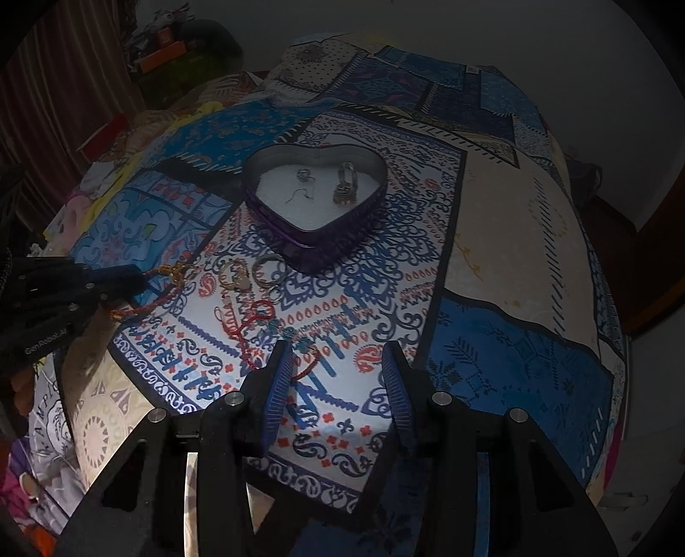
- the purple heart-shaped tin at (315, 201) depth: 6.4 inches.
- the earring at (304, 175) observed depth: 6.8 inches.
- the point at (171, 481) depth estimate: 1.8 inches.
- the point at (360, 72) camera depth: 18.6 inches.
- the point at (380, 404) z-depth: 4.2 inches.
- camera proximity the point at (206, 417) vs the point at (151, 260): The point at (206, 417).
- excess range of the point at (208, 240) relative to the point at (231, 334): 2.1 inches.
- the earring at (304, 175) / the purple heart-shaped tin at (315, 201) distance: 1.0 inches.
